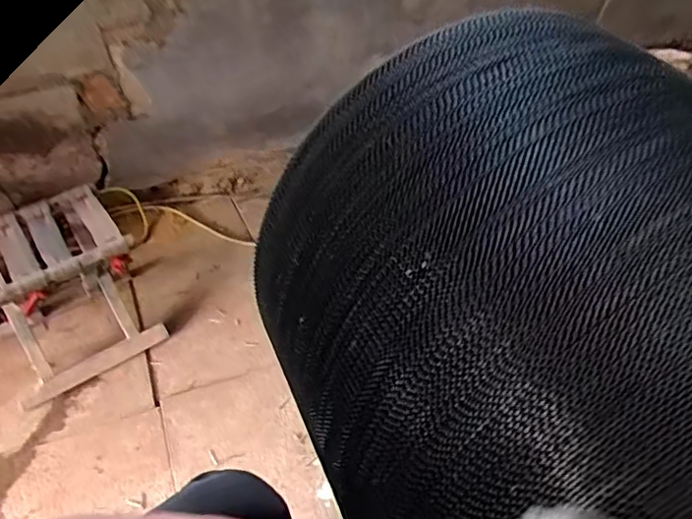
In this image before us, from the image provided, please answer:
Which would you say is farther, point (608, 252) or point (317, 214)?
point (317, 214)

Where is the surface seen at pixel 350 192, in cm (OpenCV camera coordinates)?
(0.4, -6.4, 56.6)

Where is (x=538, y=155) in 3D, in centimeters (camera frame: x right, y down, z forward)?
(15.2, -8.2, 46.7)

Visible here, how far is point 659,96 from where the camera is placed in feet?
1.64

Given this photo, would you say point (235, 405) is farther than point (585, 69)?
Yes

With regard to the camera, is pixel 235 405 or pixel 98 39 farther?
pixel 98 39

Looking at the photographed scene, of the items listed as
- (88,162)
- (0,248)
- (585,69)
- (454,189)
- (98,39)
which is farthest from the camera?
(88,162)

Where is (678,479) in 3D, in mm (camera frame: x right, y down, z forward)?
(179, 118, 315)

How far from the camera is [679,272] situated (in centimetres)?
37.2

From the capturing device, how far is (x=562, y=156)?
458 mm

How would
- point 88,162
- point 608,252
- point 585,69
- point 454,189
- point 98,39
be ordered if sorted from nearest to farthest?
point 608,252, point 454,189, point 585,69, point 98,39, point 88,162

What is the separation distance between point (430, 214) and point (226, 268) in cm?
92.0

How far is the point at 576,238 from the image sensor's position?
411 millimetres

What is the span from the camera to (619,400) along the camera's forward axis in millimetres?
349

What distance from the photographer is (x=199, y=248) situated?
143.9 cm

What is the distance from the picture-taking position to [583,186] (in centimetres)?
43.2

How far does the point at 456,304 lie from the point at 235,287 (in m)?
0.93

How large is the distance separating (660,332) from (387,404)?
8.29 inches

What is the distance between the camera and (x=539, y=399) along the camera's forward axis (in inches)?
14.90

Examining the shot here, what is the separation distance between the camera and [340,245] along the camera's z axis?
1.840 ft

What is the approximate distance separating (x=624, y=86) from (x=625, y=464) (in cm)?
33.4

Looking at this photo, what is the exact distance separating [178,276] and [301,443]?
0.57 m

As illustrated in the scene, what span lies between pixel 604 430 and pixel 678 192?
0.18m
